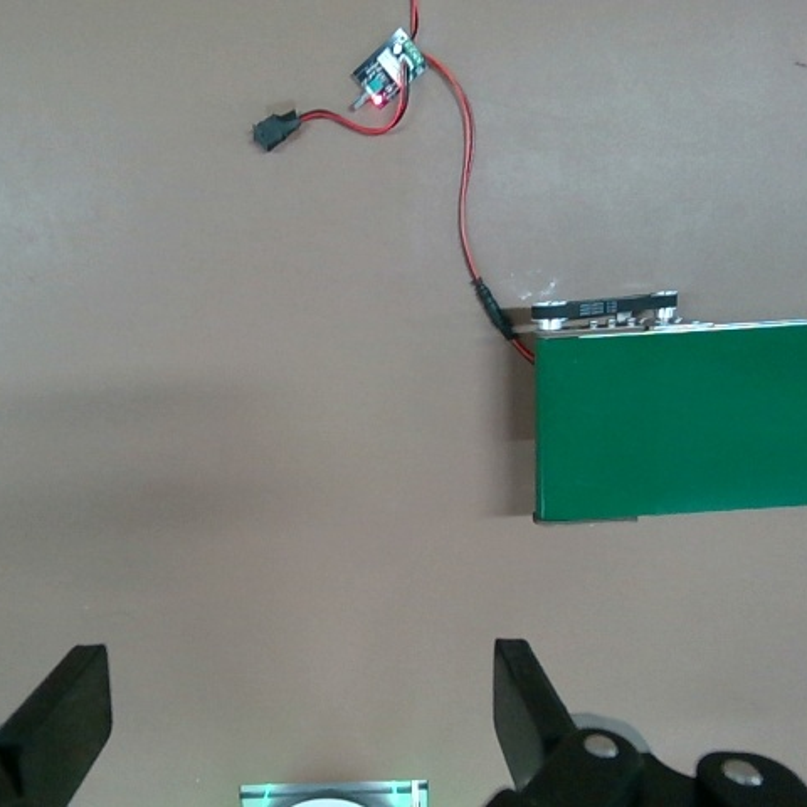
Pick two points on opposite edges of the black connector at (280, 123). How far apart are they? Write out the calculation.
Real span ≈ 3.9 cm
Edge pixels: (256, 142), (295, 113)
Span in pixels = sqrt((295 - 256)^2 + (142 - 113)^2) = 49 px
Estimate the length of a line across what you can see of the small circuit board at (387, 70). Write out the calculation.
Real span ≈ 5.8 cm
Edge pixels: (358, 98), (415, 46)
Span in pixels = sqrt((415 - 358)^2 + (98 - 46)^2) = 77 px
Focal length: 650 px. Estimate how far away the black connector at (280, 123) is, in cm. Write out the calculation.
Depth = focal length * real span / span in pixels = 650 * 3.9 / 49 = 51.7 cm
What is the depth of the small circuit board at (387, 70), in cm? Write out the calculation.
Depth = focal length * real span / span in pixels = 650 * 5.8 / 77 = 49.0 cm
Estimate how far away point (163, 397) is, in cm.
57.9
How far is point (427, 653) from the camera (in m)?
0.632
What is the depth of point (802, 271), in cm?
54.7
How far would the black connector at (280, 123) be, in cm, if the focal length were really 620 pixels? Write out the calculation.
Depth = focal length * real span / span in pixels = 620 * 3.9 / 49 = 49.3 cm
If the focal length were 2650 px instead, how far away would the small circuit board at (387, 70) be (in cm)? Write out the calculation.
Depth = focal length * real span / span in pixels = 2650 * 5.8 / 77 = 199.6 cm
